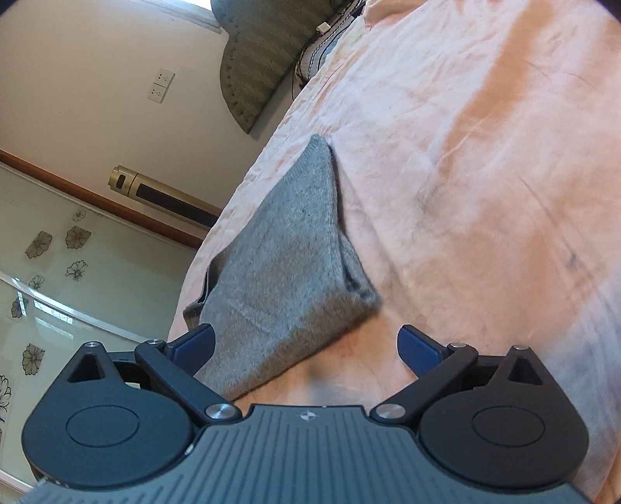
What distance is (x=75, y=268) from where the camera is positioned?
1027 mm

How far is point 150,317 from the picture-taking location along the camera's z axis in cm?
114.6

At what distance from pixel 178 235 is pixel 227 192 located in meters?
0.42

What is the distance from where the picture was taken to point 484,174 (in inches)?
4.70

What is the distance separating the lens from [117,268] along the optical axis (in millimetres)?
1211

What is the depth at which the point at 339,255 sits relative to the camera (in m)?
0.19

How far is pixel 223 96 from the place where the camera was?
3.763 feet

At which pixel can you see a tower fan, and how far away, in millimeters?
(155, 190), 1197 millimeters

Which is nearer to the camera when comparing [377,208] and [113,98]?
[377,208]

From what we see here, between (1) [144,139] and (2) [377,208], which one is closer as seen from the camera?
(2) [377,208]

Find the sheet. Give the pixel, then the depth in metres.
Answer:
[465,174], 0.130 metres

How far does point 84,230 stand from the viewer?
1199 millimetres

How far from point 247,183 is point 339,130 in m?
0.38

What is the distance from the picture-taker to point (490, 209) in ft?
0.37

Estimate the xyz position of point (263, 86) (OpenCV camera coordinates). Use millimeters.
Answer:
(-197, -792, 1139)

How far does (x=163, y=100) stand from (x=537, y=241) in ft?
4.94

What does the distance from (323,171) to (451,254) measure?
0.17 meters

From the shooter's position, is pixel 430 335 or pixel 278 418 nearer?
pixel 278 418

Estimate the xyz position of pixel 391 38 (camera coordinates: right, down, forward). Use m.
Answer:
(0.108, -0.283, 0.277)
